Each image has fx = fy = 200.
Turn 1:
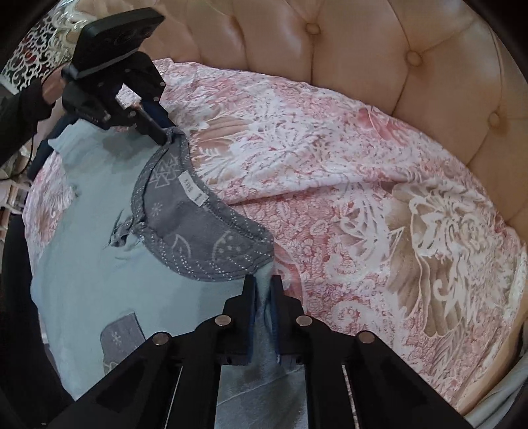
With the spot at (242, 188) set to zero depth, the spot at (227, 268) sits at -2.3 cm.
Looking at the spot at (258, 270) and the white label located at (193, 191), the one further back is the white label located at (193, 191).
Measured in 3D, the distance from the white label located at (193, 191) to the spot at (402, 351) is 20.5 cm.
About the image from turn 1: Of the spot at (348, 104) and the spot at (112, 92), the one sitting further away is the spot at (348, 104).
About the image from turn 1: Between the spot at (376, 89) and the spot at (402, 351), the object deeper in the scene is the spot at (376, 89).
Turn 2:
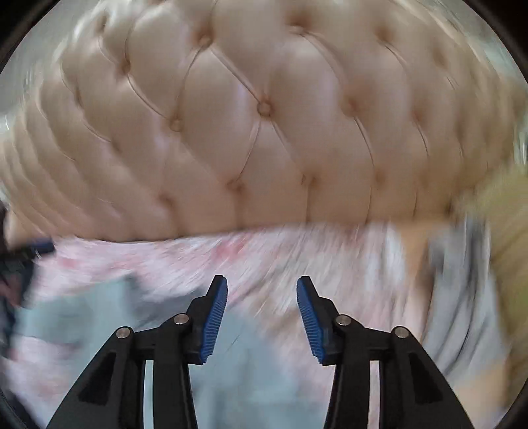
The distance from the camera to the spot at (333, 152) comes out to 28.6 cm.
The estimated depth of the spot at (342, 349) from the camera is 6.3 cm.
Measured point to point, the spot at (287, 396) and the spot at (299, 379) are 2.7 cm apart.
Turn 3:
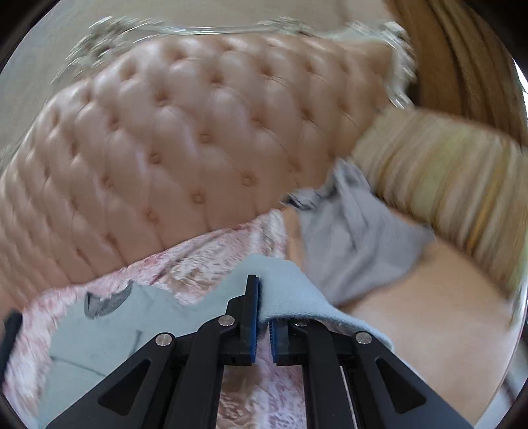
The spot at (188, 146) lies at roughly 40.7 cm from the camera.
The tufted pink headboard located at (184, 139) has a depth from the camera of 39.7 cm.
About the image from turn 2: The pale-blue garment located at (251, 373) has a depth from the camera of 19.4 cm.
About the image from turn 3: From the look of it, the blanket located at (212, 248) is 40.9 cm from the camera.
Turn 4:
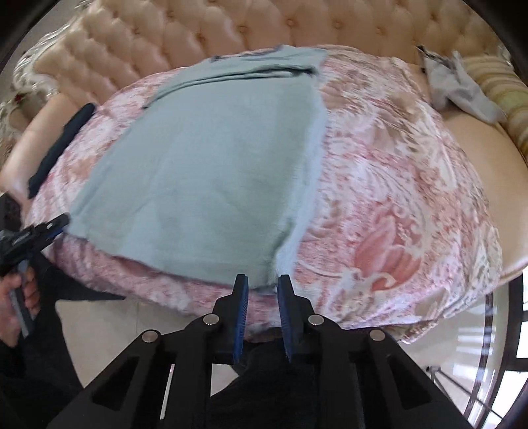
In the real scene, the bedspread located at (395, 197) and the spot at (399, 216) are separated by 1.8 cm, point to point.
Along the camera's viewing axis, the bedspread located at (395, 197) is 14.5 cm out.
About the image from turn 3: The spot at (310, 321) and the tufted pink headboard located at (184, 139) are 43.8 cm apart.
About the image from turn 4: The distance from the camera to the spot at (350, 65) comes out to 24.8 cm.
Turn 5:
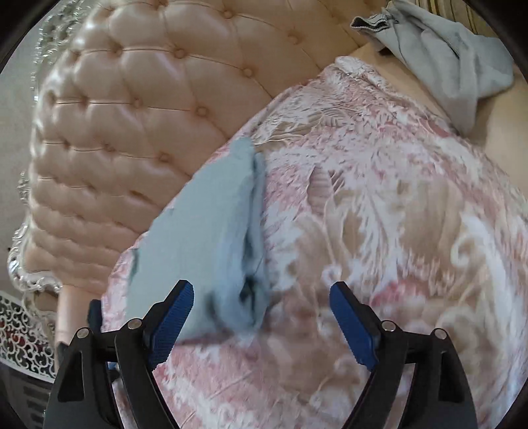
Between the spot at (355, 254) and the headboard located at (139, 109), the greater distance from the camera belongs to the headboard located at (139, 109).
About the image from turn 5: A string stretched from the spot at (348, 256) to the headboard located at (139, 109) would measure 42.7 cm.
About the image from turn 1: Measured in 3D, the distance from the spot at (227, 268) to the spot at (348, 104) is 22.4 cm.
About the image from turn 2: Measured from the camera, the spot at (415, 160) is 27.0 cm away.
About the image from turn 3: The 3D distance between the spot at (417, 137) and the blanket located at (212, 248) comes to 47.0 cm.
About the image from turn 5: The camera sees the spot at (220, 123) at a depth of 37.0 cm.
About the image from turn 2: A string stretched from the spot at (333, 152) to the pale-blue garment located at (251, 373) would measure 32.4 cm.
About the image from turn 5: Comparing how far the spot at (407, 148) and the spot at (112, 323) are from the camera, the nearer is the spot at (407, 148).
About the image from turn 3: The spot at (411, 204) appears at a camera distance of 29.2 cm.
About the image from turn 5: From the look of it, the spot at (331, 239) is 12.2 cm from the camera.
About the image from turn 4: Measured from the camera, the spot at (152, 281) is 16.5 cm away.
